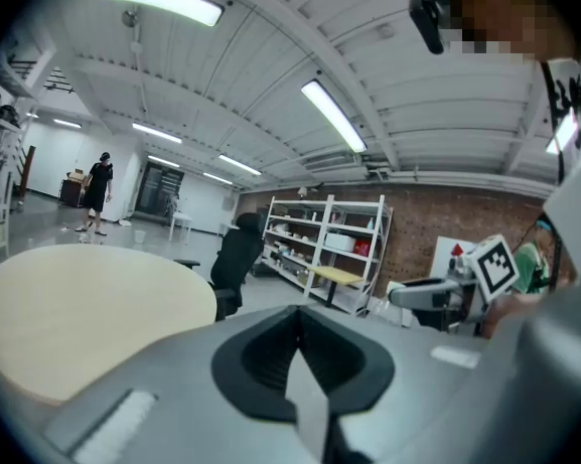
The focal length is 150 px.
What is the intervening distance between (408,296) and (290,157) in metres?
3.362

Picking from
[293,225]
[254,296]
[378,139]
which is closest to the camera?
[378,139]

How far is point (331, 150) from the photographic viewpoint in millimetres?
2507

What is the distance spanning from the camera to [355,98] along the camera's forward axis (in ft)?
3.971

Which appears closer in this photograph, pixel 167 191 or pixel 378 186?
pixel 378 186

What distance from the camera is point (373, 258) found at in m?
2.252

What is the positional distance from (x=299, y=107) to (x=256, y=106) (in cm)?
69.5

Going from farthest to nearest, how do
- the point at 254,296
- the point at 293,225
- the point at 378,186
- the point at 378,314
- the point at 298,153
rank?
the point at 293,225
the point at 298,153
the point at 378,186
the point at 254,296
the point at 378,314

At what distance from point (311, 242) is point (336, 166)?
5.186ft

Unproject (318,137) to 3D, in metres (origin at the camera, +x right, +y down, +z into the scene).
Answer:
(0.496, -1.690, 2.413)

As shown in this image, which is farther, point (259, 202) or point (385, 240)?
point (259, 202)

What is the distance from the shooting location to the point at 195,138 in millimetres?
3182

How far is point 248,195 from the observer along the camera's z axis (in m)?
6.031

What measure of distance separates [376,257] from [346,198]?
1435 mm

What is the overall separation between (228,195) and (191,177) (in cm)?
159.0

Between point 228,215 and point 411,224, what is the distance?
19.447 ft

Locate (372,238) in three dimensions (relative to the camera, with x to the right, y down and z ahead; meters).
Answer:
(1.498, 0.111, 2.571)

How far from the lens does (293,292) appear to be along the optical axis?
2.747 metres

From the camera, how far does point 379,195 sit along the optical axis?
8.720 ft

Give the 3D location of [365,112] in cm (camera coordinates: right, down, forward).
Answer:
(84.4, -137.5, 135.2)

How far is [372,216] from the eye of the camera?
2.685m

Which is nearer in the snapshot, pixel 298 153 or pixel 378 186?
pixel 378 186

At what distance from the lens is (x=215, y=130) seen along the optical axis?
2.744 meters
